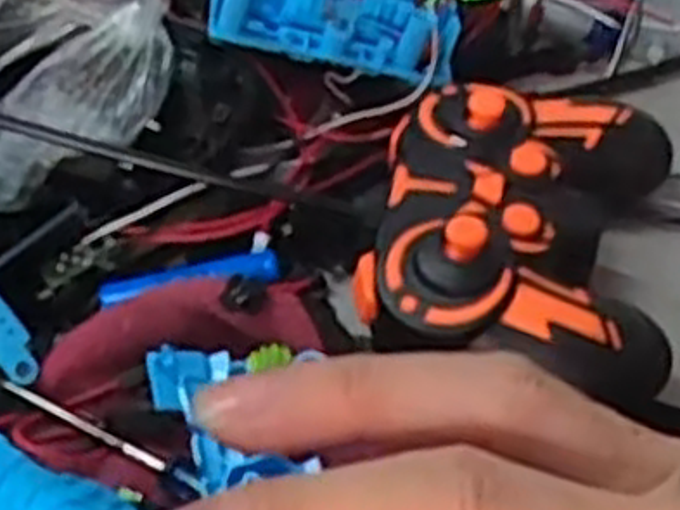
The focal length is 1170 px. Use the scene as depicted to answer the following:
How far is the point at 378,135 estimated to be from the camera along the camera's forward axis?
348 mm

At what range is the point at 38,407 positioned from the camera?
0.30m

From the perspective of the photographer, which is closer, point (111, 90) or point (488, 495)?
point (488, 495)

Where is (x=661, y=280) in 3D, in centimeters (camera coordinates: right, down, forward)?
(8.9, 0.7, 33.4)

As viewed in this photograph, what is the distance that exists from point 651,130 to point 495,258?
0.07 meters

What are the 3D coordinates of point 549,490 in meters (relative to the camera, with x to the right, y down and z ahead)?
(0.033, 0.038, 0.192)

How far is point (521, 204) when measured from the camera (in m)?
0.30

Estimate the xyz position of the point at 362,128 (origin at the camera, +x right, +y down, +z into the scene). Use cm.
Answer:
(0.7, -3.8, 35.1)

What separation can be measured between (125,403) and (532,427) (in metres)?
0.14

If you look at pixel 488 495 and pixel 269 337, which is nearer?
pixel 488 495

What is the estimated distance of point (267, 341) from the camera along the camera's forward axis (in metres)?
0.31

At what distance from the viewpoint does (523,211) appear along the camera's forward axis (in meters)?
0.30

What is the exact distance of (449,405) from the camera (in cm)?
19.8

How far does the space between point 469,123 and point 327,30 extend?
0.169 ft

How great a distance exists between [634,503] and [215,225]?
0.16 m

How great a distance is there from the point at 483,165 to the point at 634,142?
1.96 inches

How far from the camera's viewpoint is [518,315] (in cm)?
28.8

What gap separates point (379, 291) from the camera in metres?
0.29

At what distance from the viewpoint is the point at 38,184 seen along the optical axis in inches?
13.51

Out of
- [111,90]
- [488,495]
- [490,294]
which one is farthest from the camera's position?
[111,90]

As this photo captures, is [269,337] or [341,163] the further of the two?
[341,163]

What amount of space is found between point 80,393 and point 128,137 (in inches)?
2.91

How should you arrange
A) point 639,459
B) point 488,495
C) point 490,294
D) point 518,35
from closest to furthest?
point 488,495, point 639,459, point 490,294, point 518,35
